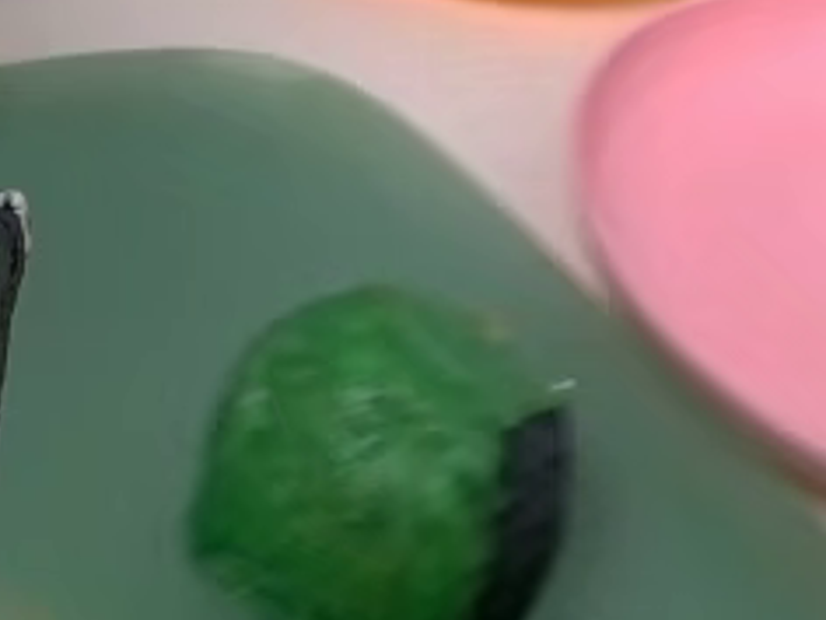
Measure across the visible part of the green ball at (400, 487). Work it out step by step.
Physical span ≈ 5.4 cm
Edge pixels: (217, 409), (552, 553)
Apparent span = √((552 - 217)² + (553 - 409)²) = 365 px
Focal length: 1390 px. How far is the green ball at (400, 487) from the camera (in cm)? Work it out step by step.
Distance = focal length · physical span / apparent span = 1390 · 5.4 / 365 = 20.6 cm
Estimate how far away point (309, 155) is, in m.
0.327
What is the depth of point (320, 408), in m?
0.196
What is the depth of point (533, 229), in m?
0.315
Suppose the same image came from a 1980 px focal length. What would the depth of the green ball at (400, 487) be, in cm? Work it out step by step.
Distance = focal length · physical span / apparent span = 1980 · 5.4 / 365 = 29.3 cm
